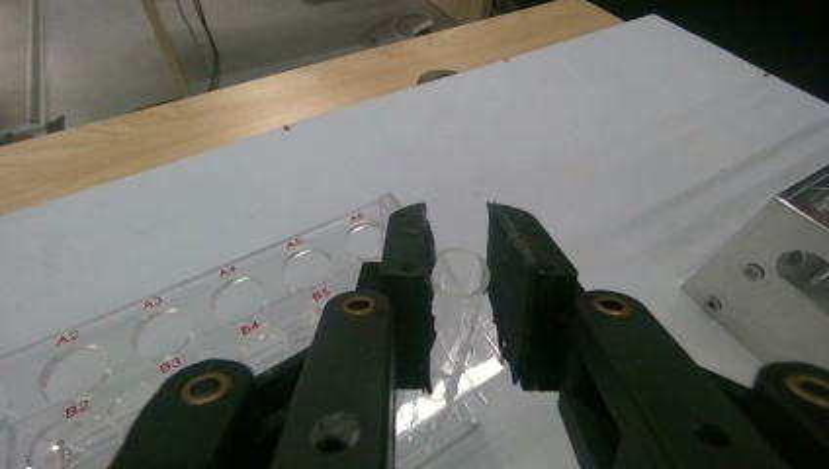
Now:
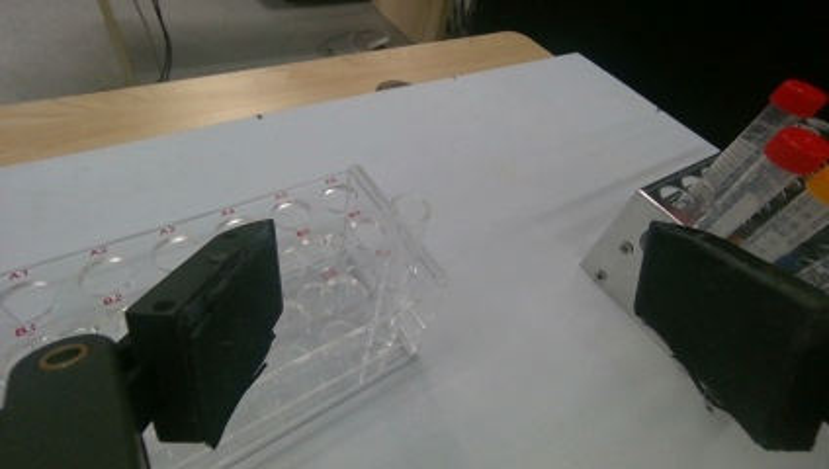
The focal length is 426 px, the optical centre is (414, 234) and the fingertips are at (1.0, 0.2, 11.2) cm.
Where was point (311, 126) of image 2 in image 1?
[344, 133]
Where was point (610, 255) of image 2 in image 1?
[729, 278]
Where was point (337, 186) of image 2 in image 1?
[365, 223]
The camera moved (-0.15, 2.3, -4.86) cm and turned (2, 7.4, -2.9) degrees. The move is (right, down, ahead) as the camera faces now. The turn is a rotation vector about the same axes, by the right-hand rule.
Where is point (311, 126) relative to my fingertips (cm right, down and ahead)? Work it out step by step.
Match in image 1: (344, 133)
Lens distortion: small
Without the rotation = (344, 133) rotated by (-2, -7.4, 2.9) degrees = (292, 141)
Disparity in x = 292 - 311 = -19 px
Pixels from centre = 292 - 414 = -122 px
Depth = (focal length * move right - pixels from centre * move ahead) / disparity = (426 * (-0.15) - (-122) * (-4.86)) / (-19) = (-63.9 - 592.92) / (-19) = -656.82 / (-19) = 34.6 cm
Right of the camera = (x - centre x) * depth / focal length = (311 - 414) * 34.6 / 426 = -8.4 cm
Down from the camera = (y - centre y) * depth / focal length = (126 - 234) * 34.6 / 426 = -8.8 cm
Offset = (right, down, depth) - fingertips = (-8.4, -8.8, 34.6) - (1.0, 0.2, 11.2) = (-9.4, -9.0, 23.4) cm
Between the fingers? no
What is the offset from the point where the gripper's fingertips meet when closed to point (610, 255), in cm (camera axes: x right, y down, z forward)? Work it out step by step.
Match in image 1: (729, 278)
Lens distortion: small
Without the rotation = (729, 278) rotated by (-2, -7.4, 2.9) degrees = (649, 302)
Disparity in y = 302 - 255 = 47 px
Pixels from centre = 302 - 234 = 68 px
Depth = (focal length * move down - pixels from centre * move ahead) / disparity = (426 * 2.3 - 68 * (-4.86)) / 47 = (979.8 - (-330.48)) / 47 = 1310.28 / 47 = 27.9 cm
Right of the camera: about 13.0 cm
Down from the camera: about 1.3 cm
Offset = (right, down, depth) - fingertips = (13.0, 1.3, 27.9) - (1.0, 0.2, 11.2) = (12.0, 1.1, 16.7) cm
Between the fingers? no
